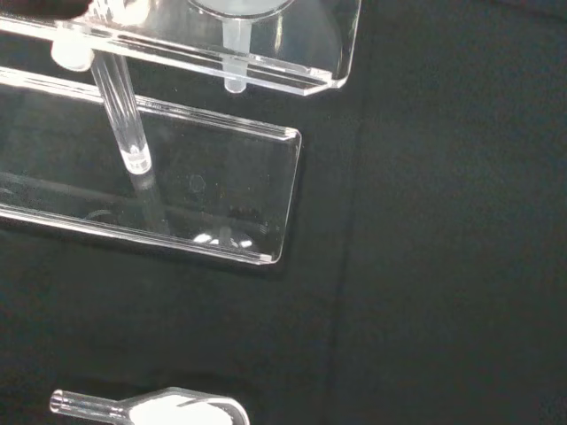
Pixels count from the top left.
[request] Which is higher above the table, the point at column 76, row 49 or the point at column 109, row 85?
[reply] point at column 76, row 49
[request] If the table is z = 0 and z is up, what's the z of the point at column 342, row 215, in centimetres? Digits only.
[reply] 0.0
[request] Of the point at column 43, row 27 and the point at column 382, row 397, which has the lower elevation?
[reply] point at column 382, row 397
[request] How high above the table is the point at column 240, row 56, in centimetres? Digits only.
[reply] 18.5
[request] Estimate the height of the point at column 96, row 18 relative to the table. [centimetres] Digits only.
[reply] 18.3
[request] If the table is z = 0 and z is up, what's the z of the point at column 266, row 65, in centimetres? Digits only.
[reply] 18.5
